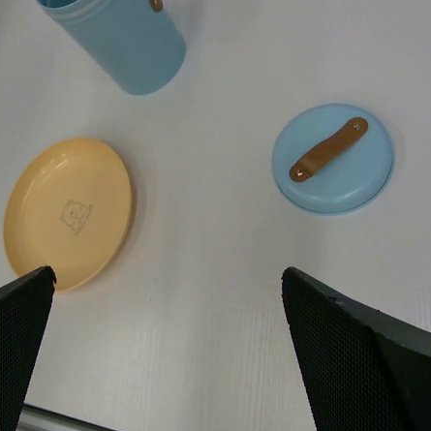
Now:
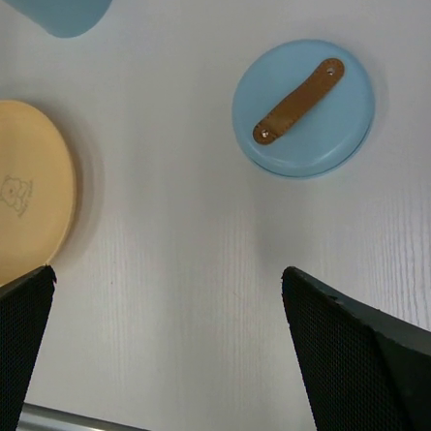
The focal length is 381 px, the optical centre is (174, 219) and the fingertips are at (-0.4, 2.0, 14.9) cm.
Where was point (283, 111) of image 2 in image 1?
[316, 154]
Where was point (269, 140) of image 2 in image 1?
[303, 179]
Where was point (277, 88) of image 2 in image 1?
[311, 138]
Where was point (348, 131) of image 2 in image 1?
[370, 175]
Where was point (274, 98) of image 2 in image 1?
[309, 144]
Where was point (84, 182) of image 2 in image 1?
[137, 210]
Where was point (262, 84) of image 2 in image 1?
[299, 135]
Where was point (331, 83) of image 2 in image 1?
[357, 136]
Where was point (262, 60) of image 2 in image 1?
[300, 117]
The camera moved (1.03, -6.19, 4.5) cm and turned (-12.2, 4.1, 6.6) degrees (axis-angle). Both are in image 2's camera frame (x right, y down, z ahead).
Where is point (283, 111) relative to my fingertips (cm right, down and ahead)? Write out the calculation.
Same point in image 1: (316, 154)
Lens distortion: small
Corrected for the turn = (316, 154) rotated by (12.2, -4.1, -6.6) degrees = (280, 53)
Shift in y = 53 - 111 = -58 px
Pixels from centre = 53 - 219 = -166 px
Depth = (focal length * move down - pixels from centre * move ahead) / shift = (381 * (-6.19) - (-166) * 4.5) / (-58) = (-2358.39 - (-747)) / (-58) = -1611.39 / (-58) = 27.8 cm
Right of the camera = (x - centre x) * depth / focal length = (283 - 174) * 27.8 / 381 = 8.0 cm
Down from the camera = (y - centre y) * depth / focal length = (111 - 219) * 27.8 / 381 = -7.9 cm
Offset = (right, down, depth) - fingertips = (8.0, -7.9, 27.8) - (-0.4, 2.0, 14.9) = (8.4, -9.9, 12.9) cm
Between the fingers? no
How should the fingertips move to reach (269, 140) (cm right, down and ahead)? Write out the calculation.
Same point in image 1: (303, 179)
Lens distortion: small
Corrected for the turn = (303, 179) rotated by (12.2, -4.1, -6.6) degrees = (269, 82)
Shift in y = 82 - 140 = -58 px
Pixels from centre = 82 - 219 = -137 px
Depth = (focal length * move down - pixels from centre * move ahead) / shift = (381 * (-6.19) - (-137) * 4.5) / (-58) = (-2358.39 - (-616.5)) / (-58) = -1741.89 / (-58) = 30.0 cm
Right of the camera = (x - centre x) * depth / focal length = (269 - 174) * 30.0 / 381 = 7.5 cm
Down from the camera = (y - centre y) * depth / focal length = (140 - 219) * 30.0 / 381 = -6.2 cm
Offset = (right, down, depth) - fingertips = (7.5, -6.2, 30.0) - (-0.4, 2.0, 14.9) = (7.9, -8.2, 15.1) cm
Between the fingers? no
